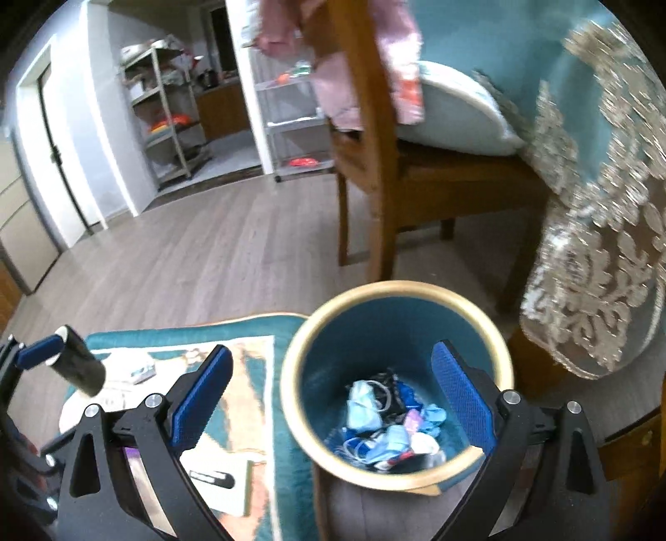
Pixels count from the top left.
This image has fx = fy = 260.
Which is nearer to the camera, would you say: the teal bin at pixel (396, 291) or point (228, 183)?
The teal bin at pixel (396, 291).

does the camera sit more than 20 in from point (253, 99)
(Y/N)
Y.

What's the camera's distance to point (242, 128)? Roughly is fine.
108 in.

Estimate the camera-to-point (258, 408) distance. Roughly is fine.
10 in.

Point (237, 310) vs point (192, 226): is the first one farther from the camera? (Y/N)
N.

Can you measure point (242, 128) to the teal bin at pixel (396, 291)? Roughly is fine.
130 in.

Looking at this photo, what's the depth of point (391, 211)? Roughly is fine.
12 in.

